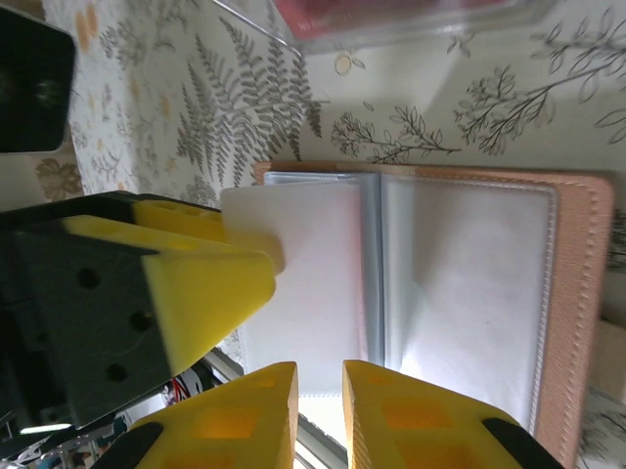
[request] Let me know whether the point at (386, 366) is farther from the camera than 300 millimetres.
a) No b) Yes
[reply] a) No
[request] Let me know whether the point at (160, 273) is farther from the camera than 200 millimetres.
a) No b) Yes
[reply] a) No
[request] Let me know whether the point at (148, 150) is farther from the camera than 200 millimetres.
a) No b) Yes
[reply] b) Yes
[request] Let me know whether the point at (427, 309) is farther from the camera than 80 millimetres.
a) No b) Yes
[reply] b) Yes
[request] Let me know whether the point at (25, 313) is farther from the camera than 60 millimetres.
a) Yes b) No
[reply] a) Yes
